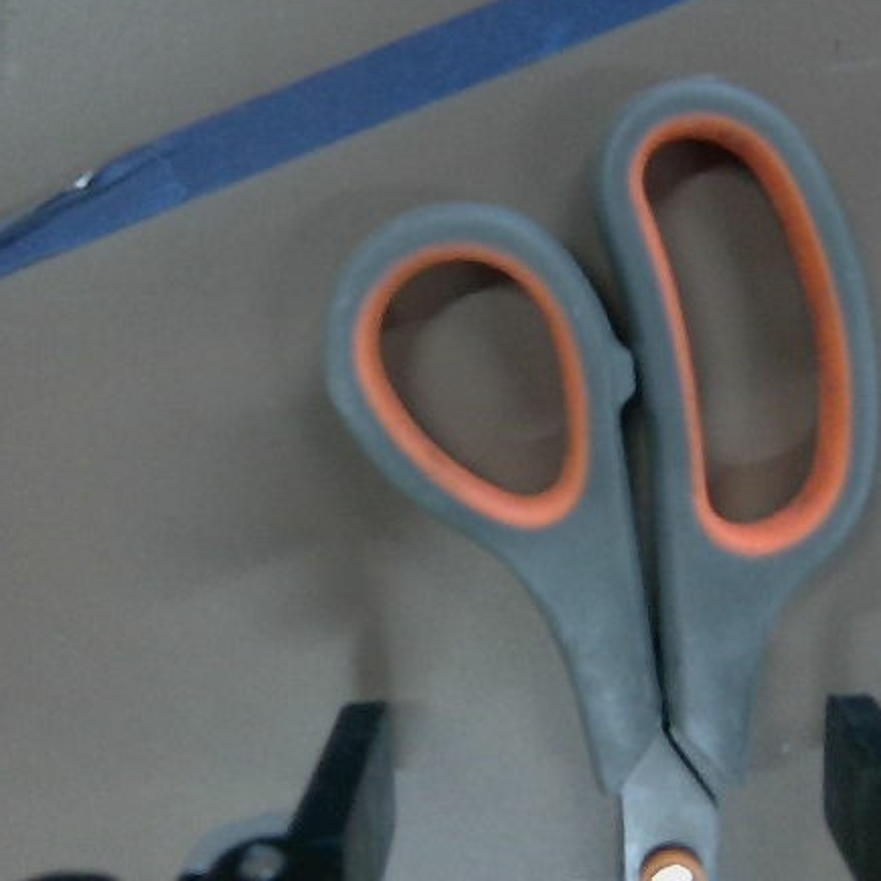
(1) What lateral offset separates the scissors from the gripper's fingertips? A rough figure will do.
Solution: 8 mm to the right
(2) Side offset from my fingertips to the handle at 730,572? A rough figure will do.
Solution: 17 mm to the right
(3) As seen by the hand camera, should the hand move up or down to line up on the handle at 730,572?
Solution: Up
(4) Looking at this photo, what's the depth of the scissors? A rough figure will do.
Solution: 144 mm
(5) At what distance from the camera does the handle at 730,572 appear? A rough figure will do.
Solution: 139 mm
